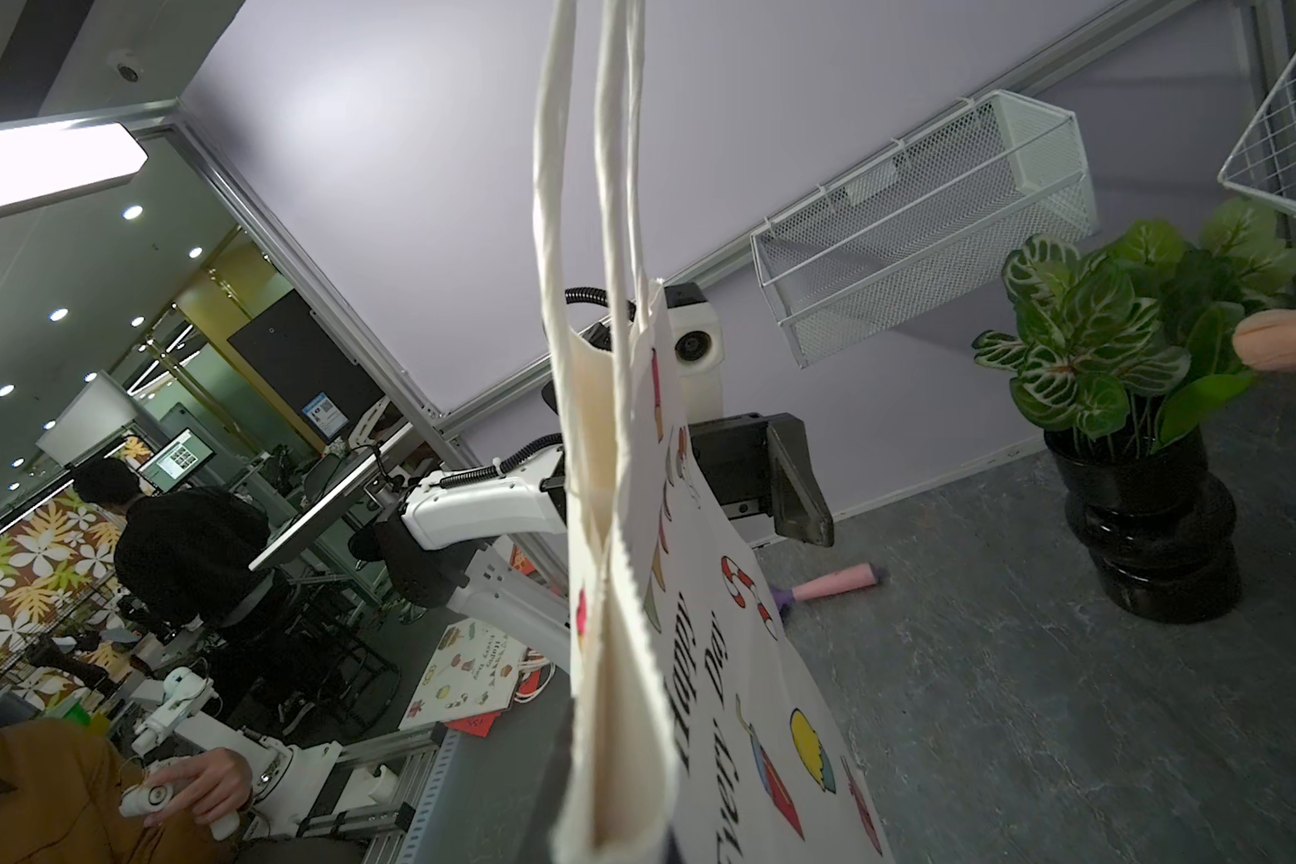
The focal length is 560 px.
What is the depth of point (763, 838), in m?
0.07
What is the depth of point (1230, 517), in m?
0.43
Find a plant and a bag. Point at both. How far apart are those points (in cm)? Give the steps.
Plant: at (1118, 359), depth ≈ 37.3 cm
Bag: at (714, 781), depth ≈ 7.4 cm
Difference in the image plane ≈ 34.8 cm
Depth difference = 37.3 − 7.4 = 29.9 cm
Total distance = √(difference in the image plane² + depth difference²) = √(34.8² + 29.9²) = 45.9 cm
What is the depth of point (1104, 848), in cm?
40.5
